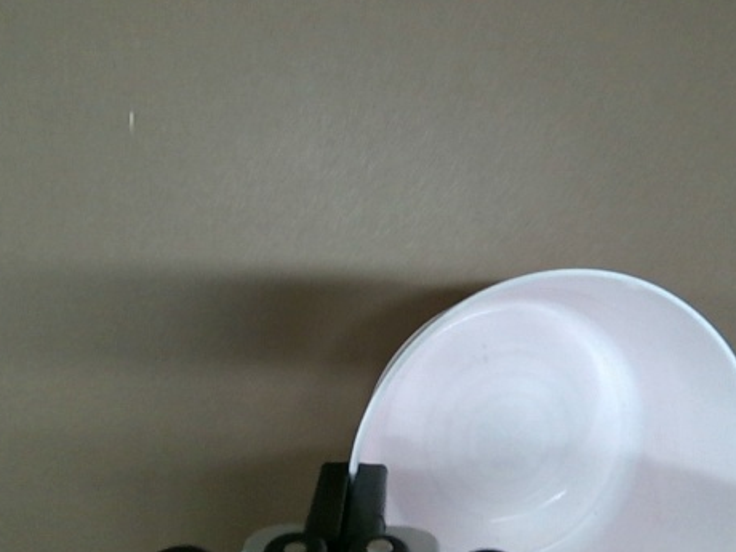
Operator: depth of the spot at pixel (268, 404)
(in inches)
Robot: Approx. 8.3 in
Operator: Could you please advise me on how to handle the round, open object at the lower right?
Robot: Hold it firmly but gently by the rim and keep it steady so that it doesn't slip.
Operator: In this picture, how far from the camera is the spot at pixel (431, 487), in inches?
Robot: Approx. 8.1 in
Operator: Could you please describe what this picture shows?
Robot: A black two-fingered gripper is holding the rim of a round, pale pinkish-white container above a plain brownish-grey surface.
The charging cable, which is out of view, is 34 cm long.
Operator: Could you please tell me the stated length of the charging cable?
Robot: The charging cable is 34 cm long.
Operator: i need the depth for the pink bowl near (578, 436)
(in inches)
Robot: Approx. 8.2 in
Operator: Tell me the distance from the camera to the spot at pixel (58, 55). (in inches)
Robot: Approx. 8.0 in
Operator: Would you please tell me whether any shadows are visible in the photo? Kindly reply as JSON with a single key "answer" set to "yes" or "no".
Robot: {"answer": "yes"}
